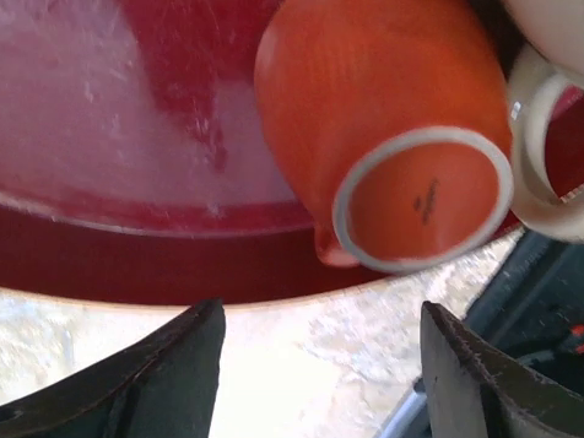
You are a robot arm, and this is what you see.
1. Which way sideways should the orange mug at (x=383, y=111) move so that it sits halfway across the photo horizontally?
left
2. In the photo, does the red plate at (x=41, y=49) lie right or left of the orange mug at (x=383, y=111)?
left
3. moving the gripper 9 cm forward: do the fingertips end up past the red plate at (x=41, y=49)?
yes
